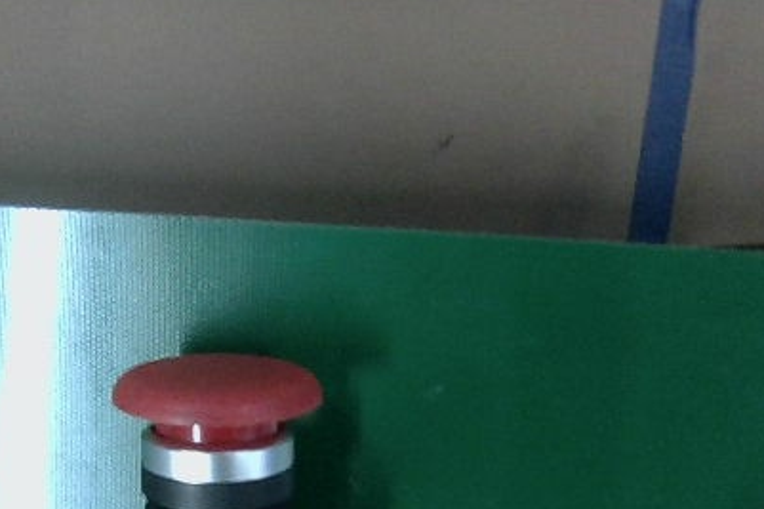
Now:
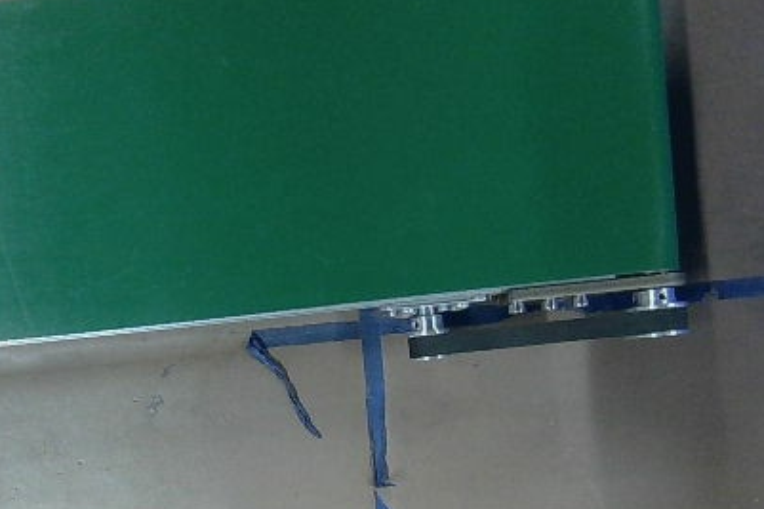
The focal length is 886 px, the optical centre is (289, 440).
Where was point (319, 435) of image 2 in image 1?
out of view
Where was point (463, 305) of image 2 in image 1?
out of view
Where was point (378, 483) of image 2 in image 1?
out of view
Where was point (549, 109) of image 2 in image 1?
out of view
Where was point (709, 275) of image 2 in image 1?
out of view
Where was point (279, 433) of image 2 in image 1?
out of view
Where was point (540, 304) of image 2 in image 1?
out of view
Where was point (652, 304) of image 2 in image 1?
out of view
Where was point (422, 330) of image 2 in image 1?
out of view
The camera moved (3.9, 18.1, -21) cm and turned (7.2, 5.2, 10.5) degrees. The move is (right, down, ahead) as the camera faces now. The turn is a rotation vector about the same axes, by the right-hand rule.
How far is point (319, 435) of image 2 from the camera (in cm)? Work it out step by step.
Match in image 1: out of view, so can't triangulate
Depth ≈ 47.3 cm
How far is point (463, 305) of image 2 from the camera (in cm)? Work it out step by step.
Match in image 1: out of view, so can't triangulate
Depth ≈ 40.5 cm
